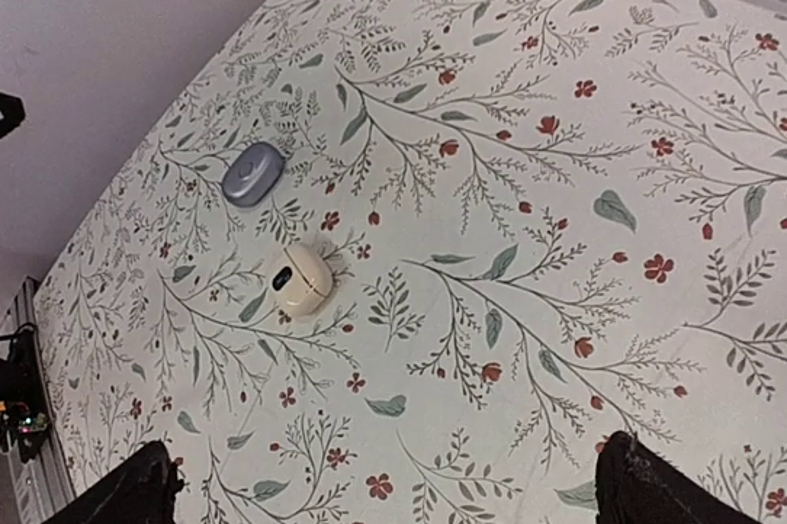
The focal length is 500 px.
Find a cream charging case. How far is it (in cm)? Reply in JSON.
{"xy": [301, 277], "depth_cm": 33.5}
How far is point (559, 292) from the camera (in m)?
0.265
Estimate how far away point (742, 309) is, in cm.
20.7
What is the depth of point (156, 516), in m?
0.082
